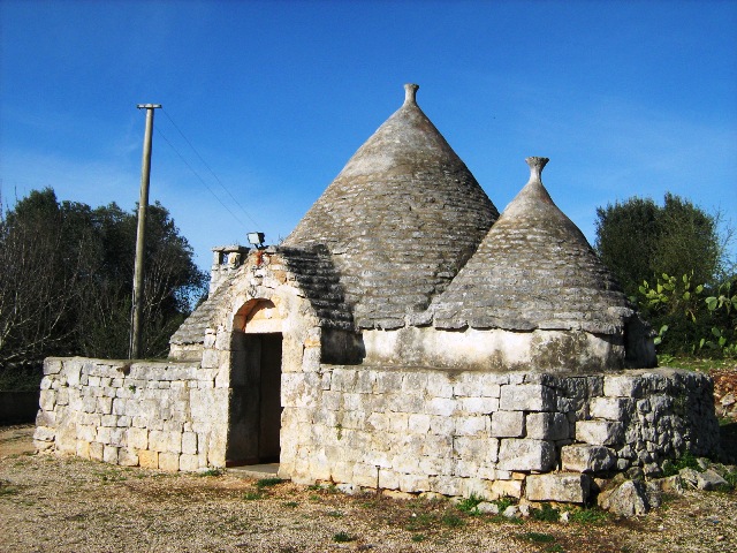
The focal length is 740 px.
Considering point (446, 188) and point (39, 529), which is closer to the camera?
point (39, 529)

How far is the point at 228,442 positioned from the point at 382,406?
261cm

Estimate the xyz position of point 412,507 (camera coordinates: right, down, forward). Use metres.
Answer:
(0.47, 2.44, 7.80)

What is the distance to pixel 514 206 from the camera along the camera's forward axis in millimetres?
10094

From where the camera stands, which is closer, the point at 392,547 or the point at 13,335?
the point at 392,547

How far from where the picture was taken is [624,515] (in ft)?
23.7

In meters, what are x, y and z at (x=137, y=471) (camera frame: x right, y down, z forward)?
(-3.28, 2.77, 10.45)

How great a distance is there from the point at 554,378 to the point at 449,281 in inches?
98.0

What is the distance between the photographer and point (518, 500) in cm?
750

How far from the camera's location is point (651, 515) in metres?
7.25

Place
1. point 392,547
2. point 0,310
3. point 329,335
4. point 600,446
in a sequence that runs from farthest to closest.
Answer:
point 0,310 > point 329,335 > point 600,446 > point 392,547

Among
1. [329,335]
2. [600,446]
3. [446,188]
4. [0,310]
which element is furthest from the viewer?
[0,310]

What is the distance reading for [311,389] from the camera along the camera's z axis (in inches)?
357

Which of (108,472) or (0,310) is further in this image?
(0,310)

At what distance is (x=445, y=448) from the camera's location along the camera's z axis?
26.2 ft

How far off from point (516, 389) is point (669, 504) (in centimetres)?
196

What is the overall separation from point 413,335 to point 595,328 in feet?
7.05

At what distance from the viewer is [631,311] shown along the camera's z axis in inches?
341

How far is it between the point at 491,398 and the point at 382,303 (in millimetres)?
2281

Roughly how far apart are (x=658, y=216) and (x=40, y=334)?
21.9m

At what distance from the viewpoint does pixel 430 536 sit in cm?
675

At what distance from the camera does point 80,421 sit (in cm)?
1178

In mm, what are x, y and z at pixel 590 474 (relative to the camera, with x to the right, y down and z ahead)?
(2271, 2023, 7547)
